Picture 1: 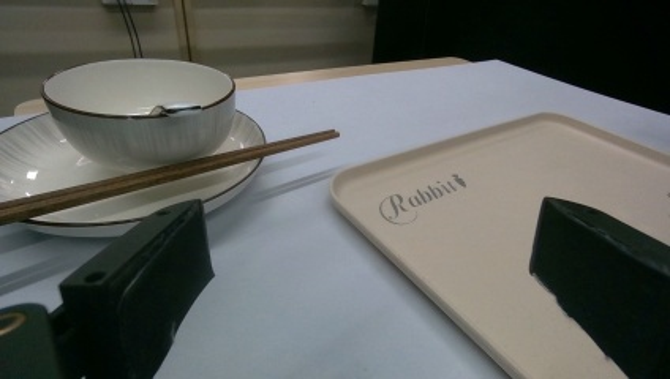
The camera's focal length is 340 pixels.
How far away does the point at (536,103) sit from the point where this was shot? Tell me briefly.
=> Its depth is about 20.2 inches.
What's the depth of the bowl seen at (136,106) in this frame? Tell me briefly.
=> Estimated at 10.7 inches.
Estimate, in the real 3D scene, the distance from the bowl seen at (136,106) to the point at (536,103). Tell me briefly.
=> Straight line: 20.6 inches.
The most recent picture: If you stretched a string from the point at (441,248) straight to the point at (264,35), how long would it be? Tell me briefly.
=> 64.2 inches or so.
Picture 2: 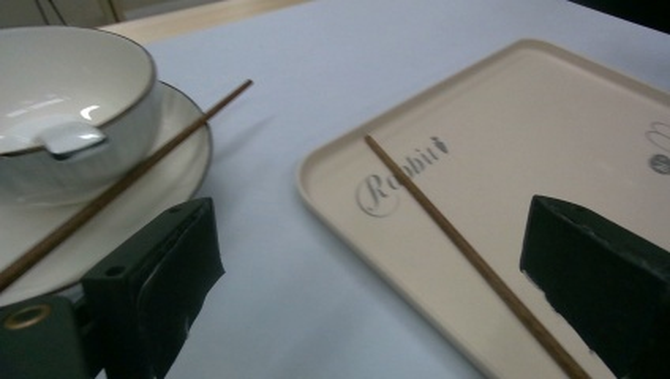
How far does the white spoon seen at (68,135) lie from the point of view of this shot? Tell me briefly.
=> 4.9 inches from the camera.
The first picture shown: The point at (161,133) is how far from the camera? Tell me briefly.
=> I'd estimate 7.9 inches.
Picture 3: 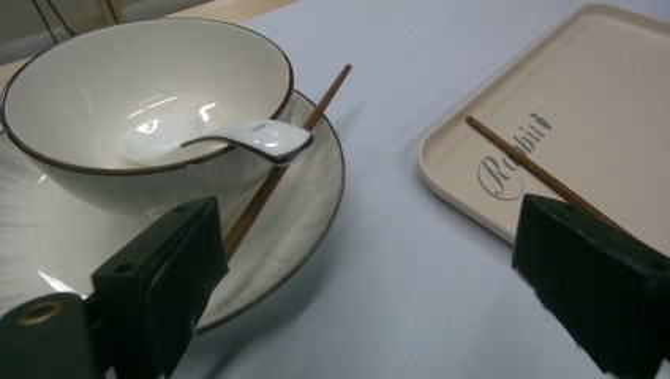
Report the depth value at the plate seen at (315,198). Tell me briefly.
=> I'd say 7.3 inches.
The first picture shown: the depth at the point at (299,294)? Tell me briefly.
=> The camera is 7.6 inches from the point at (299,294).
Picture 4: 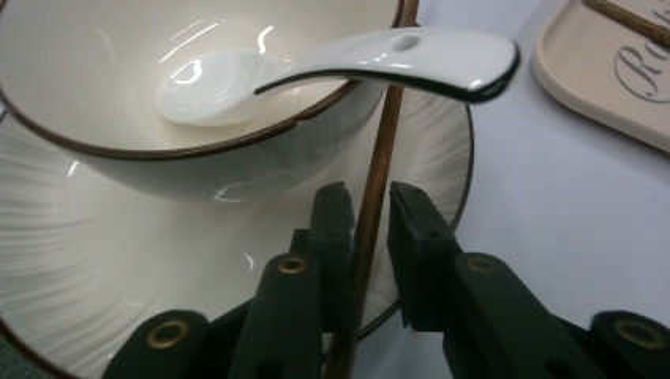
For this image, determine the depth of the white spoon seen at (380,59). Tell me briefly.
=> Its depth is about 2.8 inches.
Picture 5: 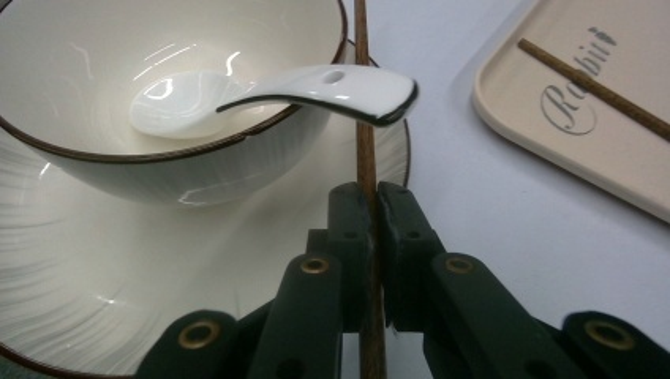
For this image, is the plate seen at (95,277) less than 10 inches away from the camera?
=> Yes.
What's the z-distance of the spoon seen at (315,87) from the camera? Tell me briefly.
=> Approximately 3.4 inches.
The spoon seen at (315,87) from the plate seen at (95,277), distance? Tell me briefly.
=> roughly 4.7 inches
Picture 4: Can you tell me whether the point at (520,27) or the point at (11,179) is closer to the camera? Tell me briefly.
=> The point at (11,179) is nearer.
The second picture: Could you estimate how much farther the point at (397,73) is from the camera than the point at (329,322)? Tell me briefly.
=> I'd say 6.6 inches.
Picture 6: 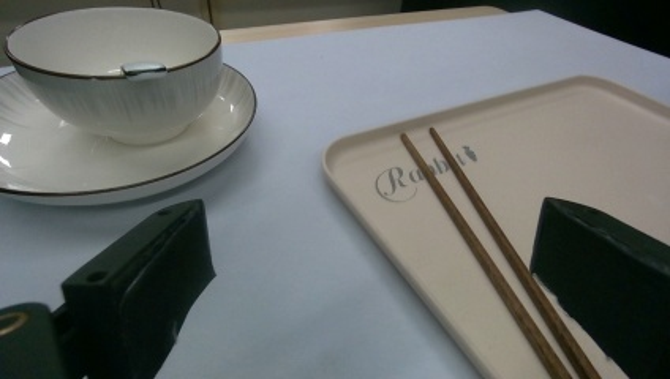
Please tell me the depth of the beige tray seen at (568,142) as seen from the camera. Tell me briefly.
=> Approximately 12.0 inches.
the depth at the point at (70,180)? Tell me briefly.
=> 8.2 inches, roughly.
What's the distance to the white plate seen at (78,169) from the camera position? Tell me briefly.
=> It's roughly 8.5 inches from the lens.
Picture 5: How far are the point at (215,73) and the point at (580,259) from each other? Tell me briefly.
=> Approximately 7.2 inches.
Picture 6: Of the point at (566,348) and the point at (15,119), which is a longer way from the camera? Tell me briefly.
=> Looks like the point at (15,119).
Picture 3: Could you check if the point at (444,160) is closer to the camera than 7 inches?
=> No.
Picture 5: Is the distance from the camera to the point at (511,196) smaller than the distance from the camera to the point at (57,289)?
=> No.
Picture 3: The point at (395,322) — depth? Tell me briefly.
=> 6.3 inches, roughly.
